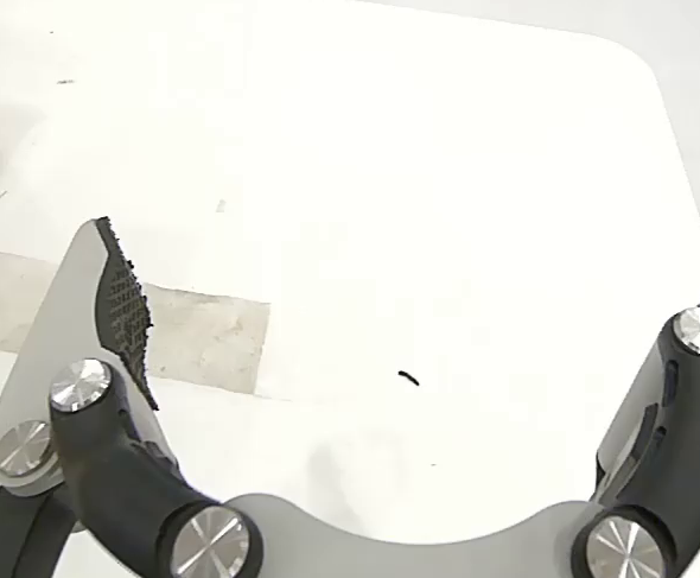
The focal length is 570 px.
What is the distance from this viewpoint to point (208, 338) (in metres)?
0.304

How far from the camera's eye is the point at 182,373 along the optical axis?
29.6cm

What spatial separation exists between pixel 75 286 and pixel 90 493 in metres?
0.043

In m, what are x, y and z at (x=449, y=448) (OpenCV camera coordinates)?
(0.044, 0.072, 0.272)

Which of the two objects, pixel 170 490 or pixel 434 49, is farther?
pixel 434 49

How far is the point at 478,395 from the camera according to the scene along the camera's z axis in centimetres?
28.4

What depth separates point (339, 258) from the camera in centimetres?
32.5

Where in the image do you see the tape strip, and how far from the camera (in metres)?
(210, 336), 0.304 metres

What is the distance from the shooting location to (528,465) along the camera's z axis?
0.267m

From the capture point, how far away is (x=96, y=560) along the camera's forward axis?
0.861 ft

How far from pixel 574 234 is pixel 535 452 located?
5.11 inches

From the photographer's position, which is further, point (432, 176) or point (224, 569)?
point (432, 176)

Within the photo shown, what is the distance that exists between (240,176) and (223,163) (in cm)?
1.5

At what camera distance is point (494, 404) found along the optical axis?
28.1 cm

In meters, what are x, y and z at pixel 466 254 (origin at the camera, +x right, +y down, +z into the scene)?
(0.064, -0.016, 0.324)

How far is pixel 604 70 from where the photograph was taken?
41.1 cm

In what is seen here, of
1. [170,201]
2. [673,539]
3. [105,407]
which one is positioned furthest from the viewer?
[170,201]

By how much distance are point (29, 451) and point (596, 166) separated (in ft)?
1.148
